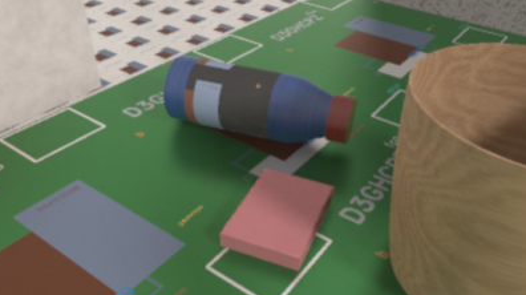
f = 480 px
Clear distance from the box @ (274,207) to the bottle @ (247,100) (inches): 1.2 inches
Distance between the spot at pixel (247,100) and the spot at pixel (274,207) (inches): 3.1 inches
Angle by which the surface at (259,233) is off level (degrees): 0 degrees
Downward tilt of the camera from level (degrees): 35 degrees
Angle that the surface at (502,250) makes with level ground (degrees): 87 degrees
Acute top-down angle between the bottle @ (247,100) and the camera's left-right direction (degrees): 20 degrees
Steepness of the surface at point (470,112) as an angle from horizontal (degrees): 87 degrees
